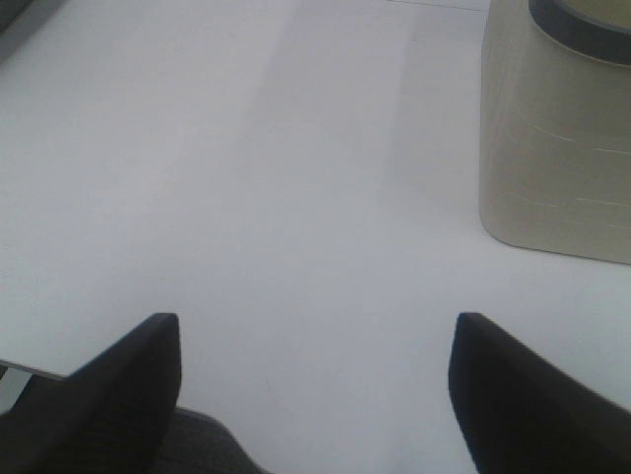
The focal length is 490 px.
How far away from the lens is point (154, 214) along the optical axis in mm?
458

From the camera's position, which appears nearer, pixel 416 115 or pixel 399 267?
pixel 399 267

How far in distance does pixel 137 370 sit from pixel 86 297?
1.154 ft

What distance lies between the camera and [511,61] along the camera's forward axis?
0.35 m

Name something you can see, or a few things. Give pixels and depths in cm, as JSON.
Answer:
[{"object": "white table", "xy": [246, 179], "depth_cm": 48.3}, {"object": "beige basket", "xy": [552, 148], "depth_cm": 32.3}]

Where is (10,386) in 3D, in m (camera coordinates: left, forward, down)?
(0.225, 0.366, 0.122)

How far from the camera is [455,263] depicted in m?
0.42

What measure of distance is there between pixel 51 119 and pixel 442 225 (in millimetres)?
427

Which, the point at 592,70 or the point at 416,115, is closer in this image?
the point at 592,70

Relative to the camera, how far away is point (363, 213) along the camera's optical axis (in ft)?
1.49

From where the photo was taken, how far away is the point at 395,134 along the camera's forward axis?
518 mm

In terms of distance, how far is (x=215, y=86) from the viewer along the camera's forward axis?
1.877 ft

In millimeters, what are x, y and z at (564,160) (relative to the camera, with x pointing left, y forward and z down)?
(-163, 327, -39)

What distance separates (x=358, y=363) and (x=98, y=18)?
57.7cm

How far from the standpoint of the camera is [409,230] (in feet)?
1.45

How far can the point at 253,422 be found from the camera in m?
0.34

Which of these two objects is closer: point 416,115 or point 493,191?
point 493,191

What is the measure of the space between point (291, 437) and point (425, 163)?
0.935 ft
